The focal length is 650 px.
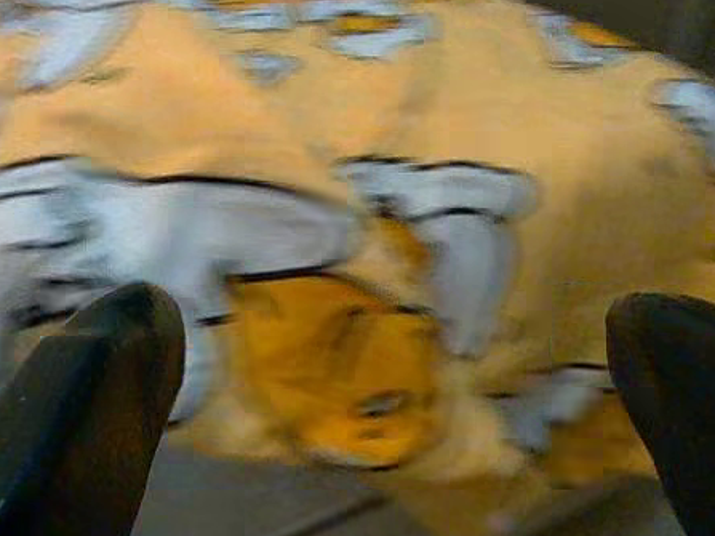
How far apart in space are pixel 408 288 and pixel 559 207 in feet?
0.545

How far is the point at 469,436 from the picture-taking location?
37.4 cm

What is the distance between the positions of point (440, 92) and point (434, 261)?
196mm

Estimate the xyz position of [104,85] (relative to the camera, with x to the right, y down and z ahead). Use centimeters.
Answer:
(-17.4, -12.6, 43.9)

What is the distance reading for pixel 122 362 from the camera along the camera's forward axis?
0.254 ft

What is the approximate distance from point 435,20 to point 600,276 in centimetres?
38.7

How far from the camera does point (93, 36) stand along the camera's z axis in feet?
1.584

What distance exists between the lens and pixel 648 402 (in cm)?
9.4

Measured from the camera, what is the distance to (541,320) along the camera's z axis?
48.2 centimetres

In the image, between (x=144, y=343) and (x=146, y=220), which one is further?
(x=146, y=220)

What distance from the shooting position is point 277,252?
15.01 inches

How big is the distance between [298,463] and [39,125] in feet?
0.902

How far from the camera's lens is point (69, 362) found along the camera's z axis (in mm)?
72

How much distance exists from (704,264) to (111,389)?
0.603 m

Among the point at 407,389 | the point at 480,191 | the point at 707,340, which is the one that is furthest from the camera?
the point at 480,191

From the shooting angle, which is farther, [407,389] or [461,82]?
[461,82]

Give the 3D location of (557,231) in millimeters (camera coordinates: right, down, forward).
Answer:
(146, -27, 478)

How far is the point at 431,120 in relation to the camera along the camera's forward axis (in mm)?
504

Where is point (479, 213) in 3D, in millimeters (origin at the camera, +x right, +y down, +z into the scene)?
(85, -38, 456)

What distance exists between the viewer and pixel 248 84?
417mm

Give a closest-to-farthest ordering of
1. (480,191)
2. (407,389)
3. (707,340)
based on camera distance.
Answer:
(707,340), (407,389), (480,191)

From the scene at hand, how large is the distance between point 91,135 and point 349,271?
0.634 ft

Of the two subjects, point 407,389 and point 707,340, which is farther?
point 407,389
